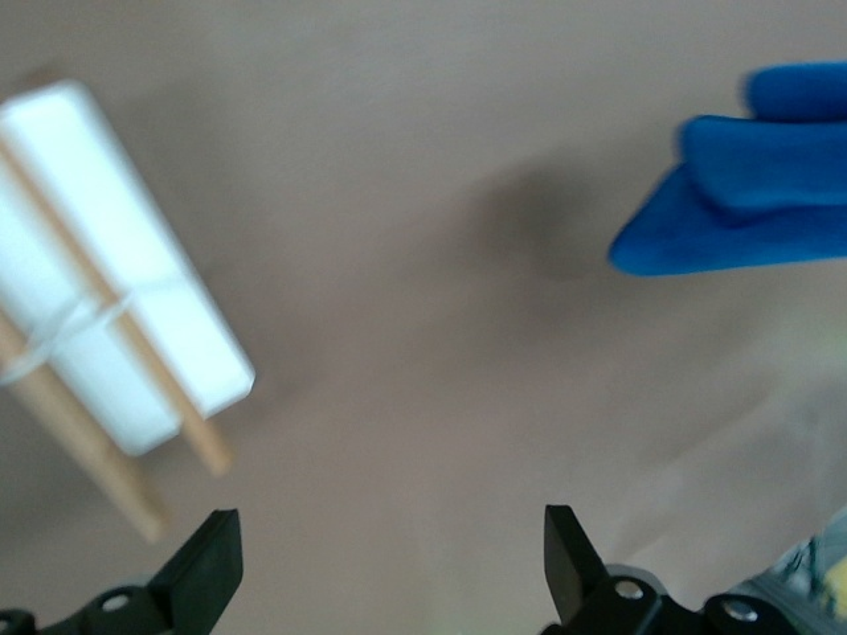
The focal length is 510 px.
the blue towel at (755, 197) lateral position vs fingertips = 8.4 in to the right
the blue towel at (755, 197) distance to camera = 12.4 in
the blue towel at (755, 197) vertical alignment error from the gripper axis, hand camera = 5.0 in up
